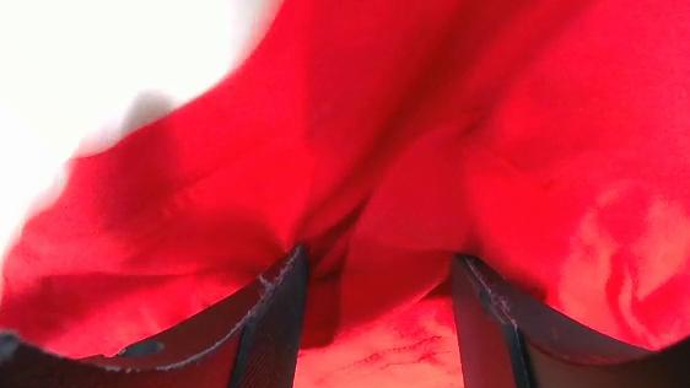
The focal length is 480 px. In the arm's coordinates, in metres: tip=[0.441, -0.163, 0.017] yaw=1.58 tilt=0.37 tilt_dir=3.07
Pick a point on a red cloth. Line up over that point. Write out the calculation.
Red cloth: at (538, 89)
Where the gripper would land: (383, 258)
Offset right in the picture ≈ 0.040 m
Offset up in the picture ≈ 0.053 m
Picture right, in the arm's axes = (cos(yaw), sin(yaw)) = (cos(1.58), sin(1.58)) = (-0.009, 1.000)
Picture up, in the arm's axes = (-sin(yaw), cos(yaw)) = (-1.000, -0.009)
Move = offset right × picture right + offset up × picture up = 0.040 × (-0.009, 1.000) + 0.053 × (-1.000, -0.009) = (-0.053, 0.040) m
New position = tip + move = (0.441, -0.163) + (-0.053, 0.040) = (0.388, -0.123) m
Distance to move = √((-0.053)² + 0.040²) = 0.066 m
Lined up already (within 0.02 m)? 0.066 ≥ 0.02, so no
